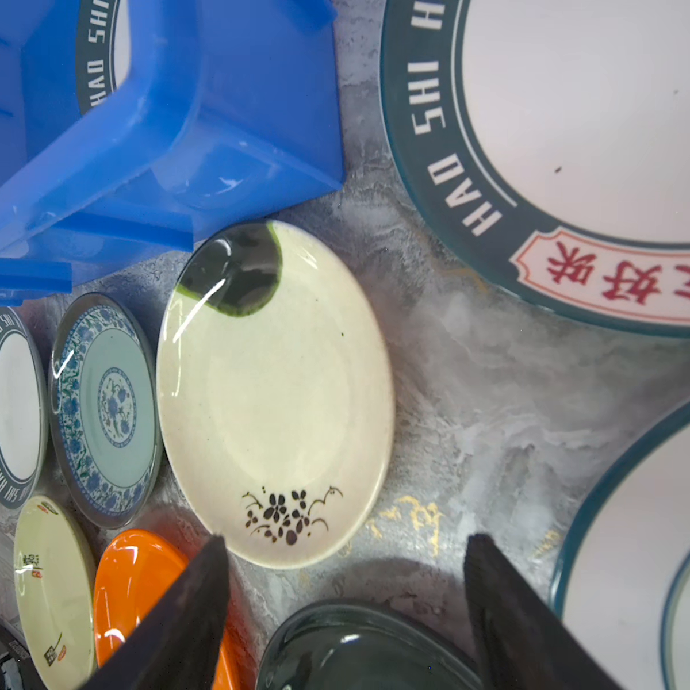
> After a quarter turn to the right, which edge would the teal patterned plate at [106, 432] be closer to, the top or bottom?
top
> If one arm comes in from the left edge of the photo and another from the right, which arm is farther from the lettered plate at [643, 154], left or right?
left
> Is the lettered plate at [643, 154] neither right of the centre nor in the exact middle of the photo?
no
